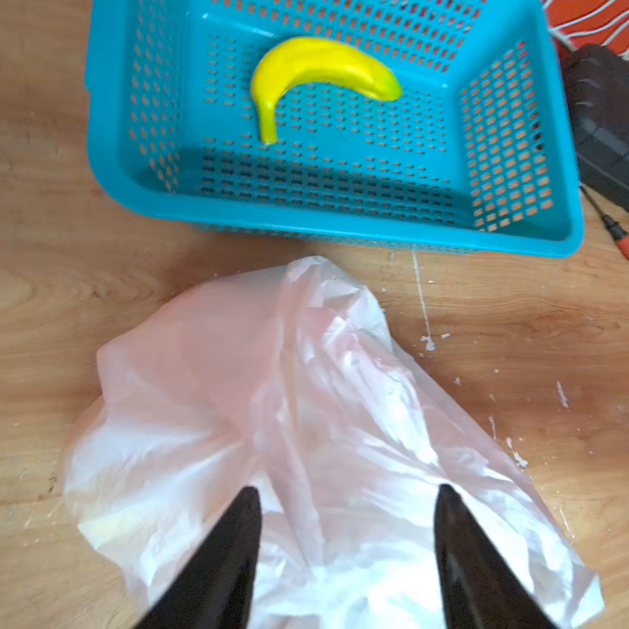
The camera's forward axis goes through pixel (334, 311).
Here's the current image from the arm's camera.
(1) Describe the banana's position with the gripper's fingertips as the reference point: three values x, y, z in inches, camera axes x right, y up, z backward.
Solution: -1.4, 9.9, -8.6
